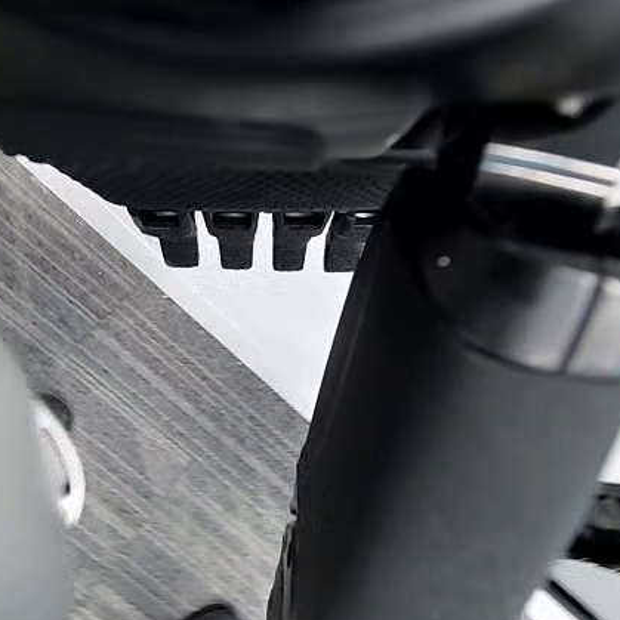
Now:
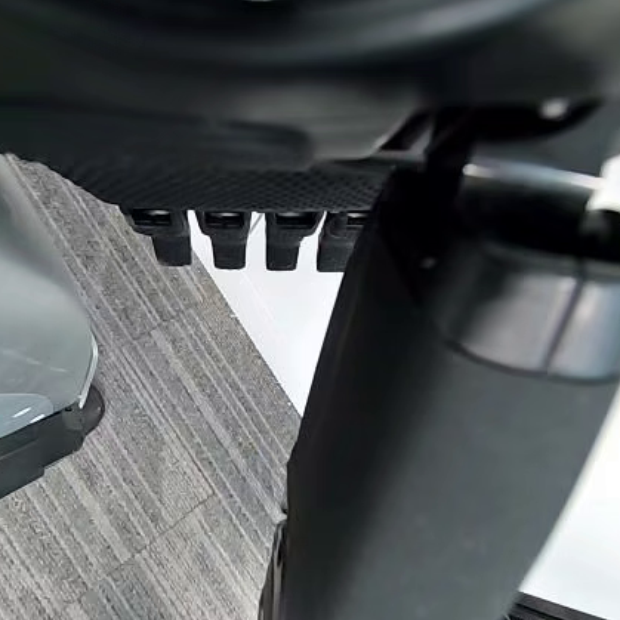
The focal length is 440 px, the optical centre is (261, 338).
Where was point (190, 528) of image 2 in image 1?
[180, 494]
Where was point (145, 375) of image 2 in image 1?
[99, 373]
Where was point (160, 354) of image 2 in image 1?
[108, 351]
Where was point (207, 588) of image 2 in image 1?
[210, 537]
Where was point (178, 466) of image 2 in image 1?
[154, 445]
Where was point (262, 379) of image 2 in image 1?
[209, 347]
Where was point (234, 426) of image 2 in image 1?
[195, 396]
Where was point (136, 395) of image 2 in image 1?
[97, 394]
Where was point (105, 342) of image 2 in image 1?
[51, 353]
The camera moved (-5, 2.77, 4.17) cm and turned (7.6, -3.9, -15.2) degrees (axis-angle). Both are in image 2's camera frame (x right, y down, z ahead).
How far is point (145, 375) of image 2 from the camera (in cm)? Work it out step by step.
Match in image 1: (99, 373)
Lens distortion: small
Without the rotation = (99, 373) rotated by (-7.6, 3.9, 15.2) degrees = (119, 391)
Disparity in x = 119 - 145 = -26 px
Pixels from centre = 119 - 261 = -142 px
Depth = (focal length * move right - pixels from centre * move ahead) / disparity = (440 * (-5) - (-142) * 4.17) / (-26) = (-2200 - (-592.14)) / (-26) = -1607.86 / (-26) = 61.8 cm
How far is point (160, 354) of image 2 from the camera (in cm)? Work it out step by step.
Match in image 1: (108, 351)
Lens distortion: small
Without the rotation = (108, 351) rotated by (-7.6, 3.9, 15.2) degrees = (134, 372)
Disparity in x = 134 - 160 = -26 px
Pixels from centre = 134 - 261 = -127 px
Depth = (focal length * move right - pixels from centre * move ahead) / disparity = (440 * (-5) - (-127) * 4.17) / (-26) = (-2200 - (-529.59)) / (-26) = -1670.41 / (-26) = 64.2 cm
